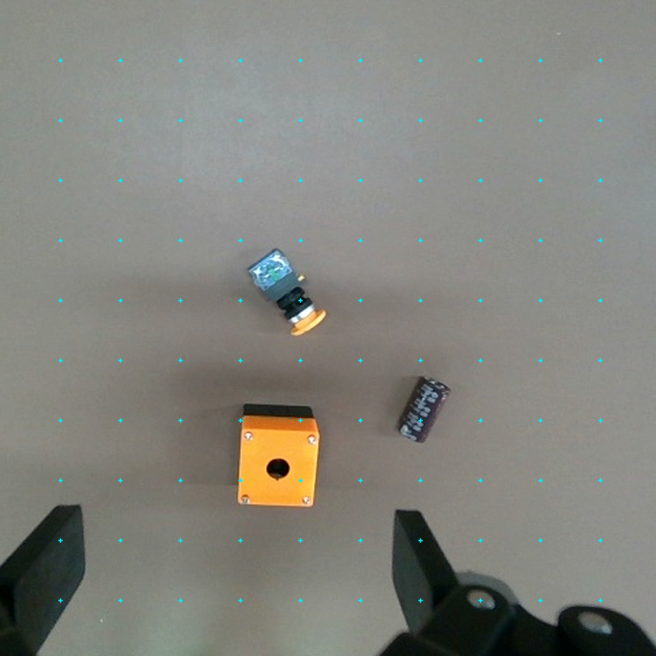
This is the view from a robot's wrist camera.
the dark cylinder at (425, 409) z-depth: 0.53 m.
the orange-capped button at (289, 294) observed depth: 0.50 m.
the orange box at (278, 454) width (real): 0.07 m.
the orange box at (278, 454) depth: 0.49 m.
